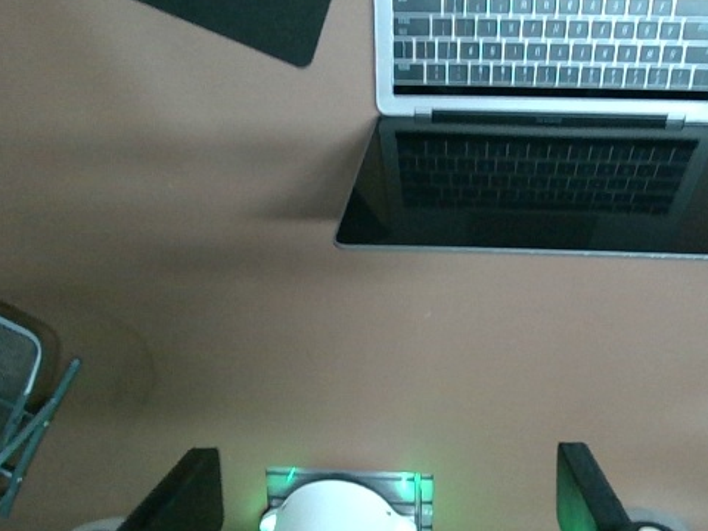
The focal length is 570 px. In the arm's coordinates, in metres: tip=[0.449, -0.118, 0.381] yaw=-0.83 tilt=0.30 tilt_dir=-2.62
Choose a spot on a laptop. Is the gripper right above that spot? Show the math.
Laptop: pixel (559, 21)
Spot straight below the gripper: (434, 209)
Error right in the image ≈ 0.098 m
Error up in the image ≈ 0.111 m
Image right, in the arm's axes = (cos(yaw), sin(yaw)) = (cos(-0.83), sin(-0.83)) = (0.675, -0.738)
Image up, in the arm's axes = (-sin(yaw), cos(yaw)) = (0.738, 0.675)
Move = error right × image right + error up × image up = 0.098 × (0.675, -0.738) + 0.111 × (0.738, 0.675) = (0.148, 0.003) m
Goal = tip + move = (0.449, -0.118) + (0.148, 0.003) = (0.597, -0.115) m
Length of the move = √(0.148² + 0.003²) = 0.148 m
Lined up (within 0.02 m)? 0.148 ≥ 0.02, so no
